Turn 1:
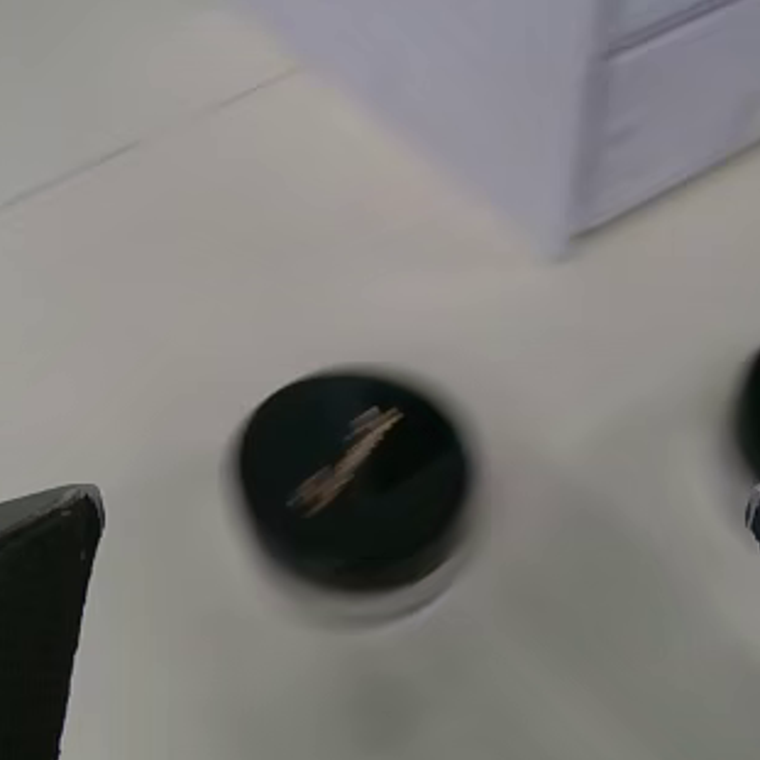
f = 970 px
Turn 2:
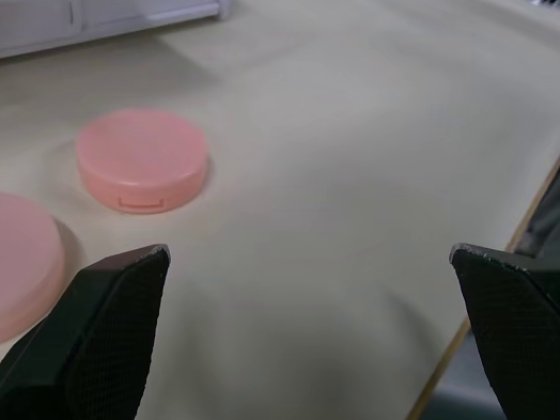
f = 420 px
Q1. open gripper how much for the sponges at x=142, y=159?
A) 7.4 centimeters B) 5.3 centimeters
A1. B

